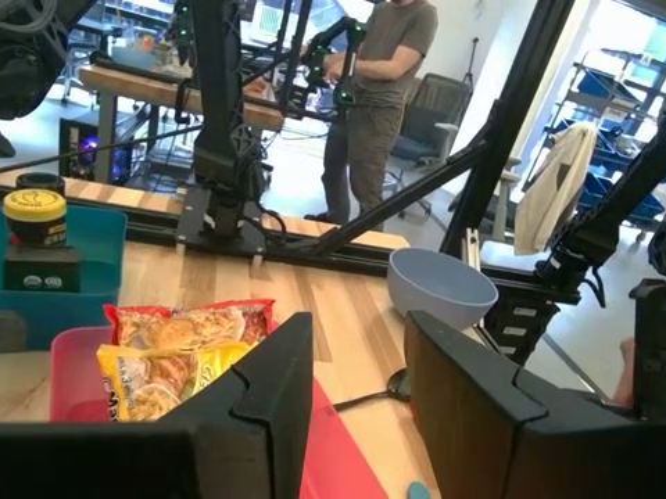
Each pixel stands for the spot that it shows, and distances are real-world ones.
### How far apart, point to point, are the spot at pixel (501, 462) and the spot at pixel (103, 241)? No need to be exact. Tell me briefly.
About 571 mm, straight-line.

### Find the distance between the spot at pixel (135, 61) and the camera. No need to be exact. Tell me briefly.
Depth: 1870 mm.

### depth from camera for the spot at pixel (493, 384)
No need to be exact. Tell me briefly.
About 69 mm from the camera.

### Give me the depth of the spot at pixel (629, 94). No need to be exact. Answer in a sentence.
It's about 4476 mm away.

### So how far is the spot at pixel (307, 368) from the spot at pixel (493, 384)? No need to be exact. Tell me briefly.
About 35 mm, straight-line.

### I need the actual distance from the spot at pixel (146, 247) to the spot at pixel (629, 94), not the on-screen one. No need to be exact. Tell me briefly.
About 5236 mm, straight-line.

